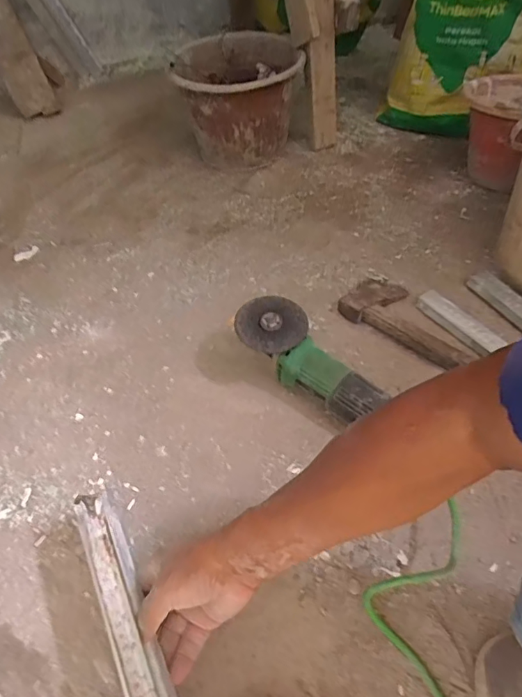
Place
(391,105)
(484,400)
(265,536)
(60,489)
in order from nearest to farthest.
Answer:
(484,400) → (265,536) → (60,489) → (391,105)

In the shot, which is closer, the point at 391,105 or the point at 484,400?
the point at 484,400

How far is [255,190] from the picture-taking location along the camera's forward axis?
99.8 centimetres

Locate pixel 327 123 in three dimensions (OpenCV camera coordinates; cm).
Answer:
(14.7, -49.8, 106.1)

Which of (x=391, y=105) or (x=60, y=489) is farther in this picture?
(x=391, y=105)

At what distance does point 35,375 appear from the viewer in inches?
27.50

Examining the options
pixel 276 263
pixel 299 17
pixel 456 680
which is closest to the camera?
pixel 456 680

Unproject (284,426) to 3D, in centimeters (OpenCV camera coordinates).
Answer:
(3.1, 10.3, 63.7)

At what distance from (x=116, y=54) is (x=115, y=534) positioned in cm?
139.5

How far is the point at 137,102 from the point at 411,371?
978 mm

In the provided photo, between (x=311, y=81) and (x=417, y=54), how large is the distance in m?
0.228

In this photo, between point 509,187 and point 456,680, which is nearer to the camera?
point 456,680

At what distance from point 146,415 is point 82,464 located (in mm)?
102

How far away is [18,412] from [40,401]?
0.031 meters

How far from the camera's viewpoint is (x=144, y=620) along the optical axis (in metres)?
0.407

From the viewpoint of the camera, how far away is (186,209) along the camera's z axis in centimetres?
96.6

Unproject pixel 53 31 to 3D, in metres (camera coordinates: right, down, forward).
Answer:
(-0.543, -0.828, 1.253)

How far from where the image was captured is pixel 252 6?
1266 millimetres

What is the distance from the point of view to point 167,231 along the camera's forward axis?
92.1cm

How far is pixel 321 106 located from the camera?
3.369 feet

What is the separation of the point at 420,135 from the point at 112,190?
2.334 ft

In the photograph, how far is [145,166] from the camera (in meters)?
1.072

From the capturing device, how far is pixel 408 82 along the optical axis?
105.1 cm
